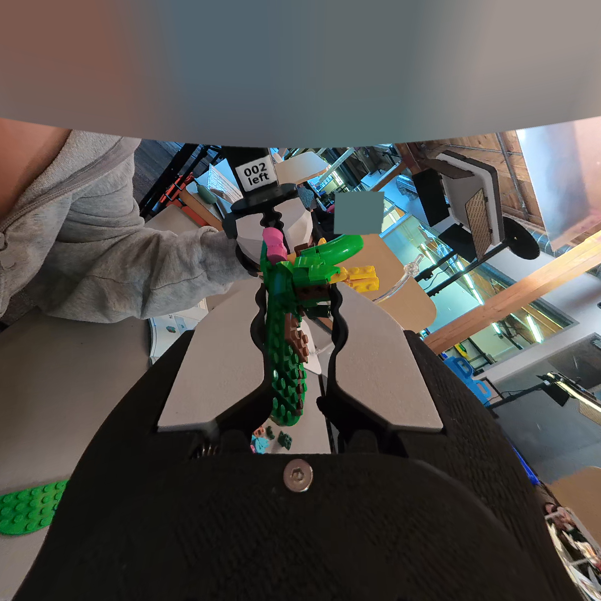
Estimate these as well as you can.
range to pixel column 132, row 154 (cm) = 27.4
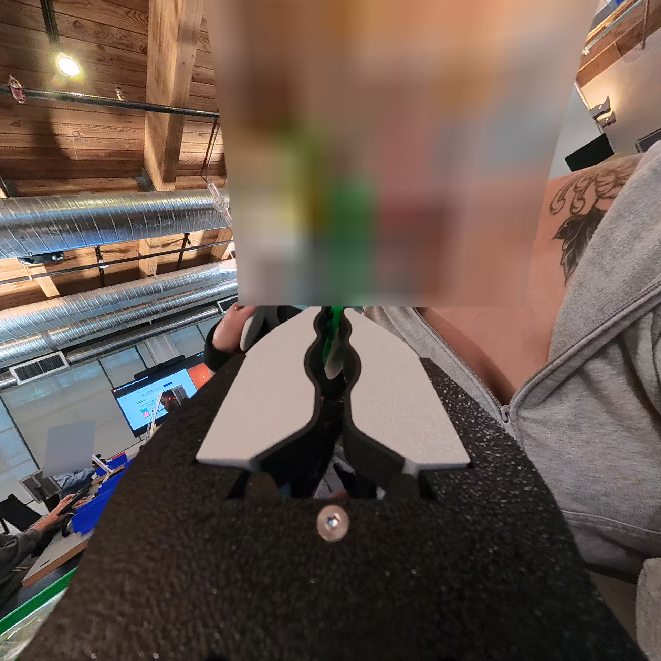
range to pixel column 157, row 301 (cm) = 488.1
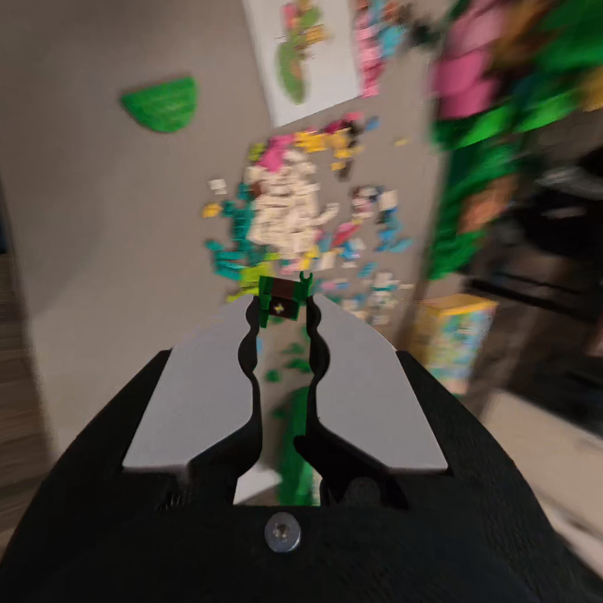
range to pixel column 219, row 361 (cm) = 8.8
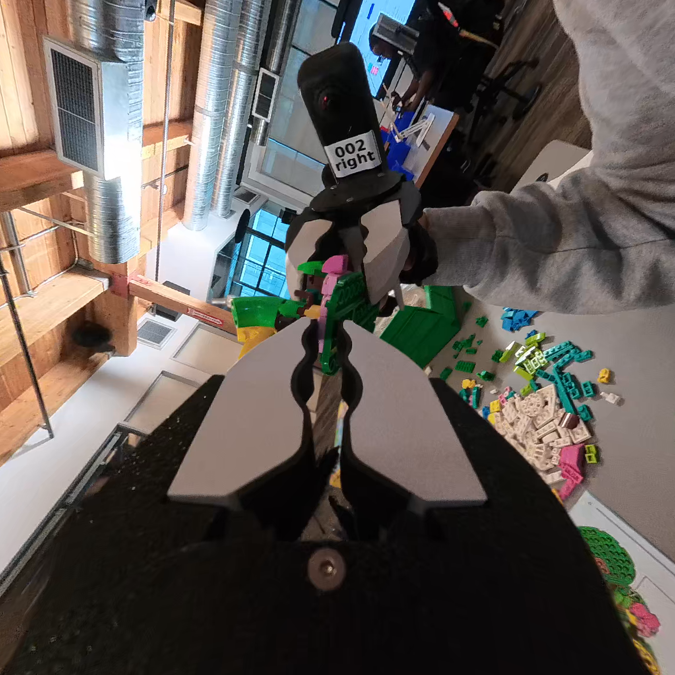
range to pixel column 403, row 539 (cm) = 5.6
